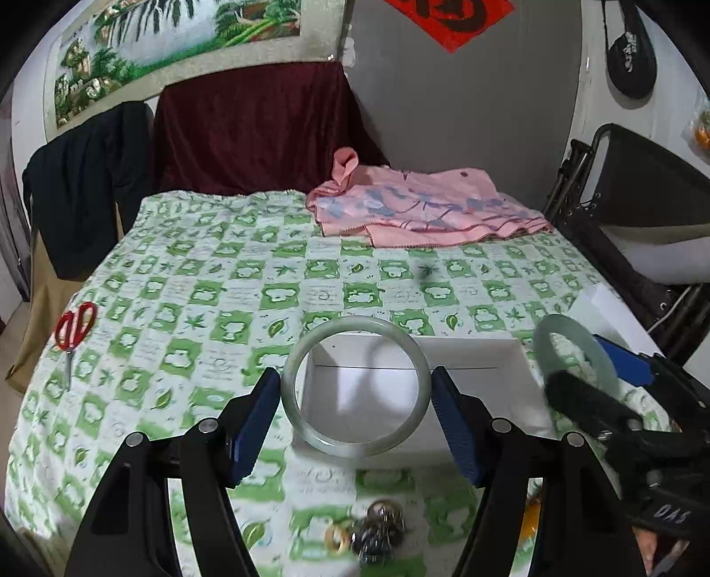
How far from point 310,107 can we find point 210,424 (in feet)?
1.765

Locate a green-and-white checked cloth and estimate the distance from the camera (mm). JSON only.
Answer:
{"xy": [222, 275], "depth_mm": 316}

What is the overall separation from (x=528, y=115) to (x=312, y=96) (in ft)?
2.180

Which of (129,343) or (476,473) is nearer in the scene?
(476,473)

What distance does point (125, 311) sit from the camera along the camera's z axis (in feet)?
0.840

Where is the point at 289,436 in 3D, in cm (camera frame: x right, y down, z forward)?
(-5.0, 10.1, 18.5)

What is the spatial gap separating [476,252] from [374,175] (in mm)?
349

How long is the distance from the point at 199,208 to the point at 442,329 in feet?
1.593

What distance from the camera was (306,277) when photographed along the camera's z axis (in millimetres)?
324

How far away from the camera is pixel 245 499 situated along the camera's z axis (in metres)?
0.142

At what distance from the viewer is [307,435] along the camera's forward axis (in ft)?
0.367

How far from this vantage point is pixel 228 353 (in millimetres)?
234

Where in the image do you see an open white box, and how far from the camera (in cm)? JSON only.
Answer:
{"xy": [488, 382], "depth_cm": 23.0}

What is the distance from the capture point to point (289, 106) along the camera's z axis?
0.414 meters

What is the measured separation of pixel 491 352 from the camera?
228 mm

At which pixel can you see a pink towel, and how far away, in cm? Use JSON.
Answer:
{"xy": [422, 209], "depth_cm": 46.2}

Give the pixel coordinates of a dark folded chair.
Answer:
(621, 213)

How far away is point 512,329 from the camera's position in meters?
0.283

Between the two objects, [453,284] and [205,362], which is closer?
[205,362]

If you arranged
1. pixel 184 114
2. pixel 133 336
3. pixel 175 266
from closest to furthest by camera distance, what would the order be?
pixel 133 336, pixel 175 266, pixel 184 114

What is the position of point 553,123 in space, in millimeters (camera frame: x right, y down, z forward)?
(647, -586, 570)
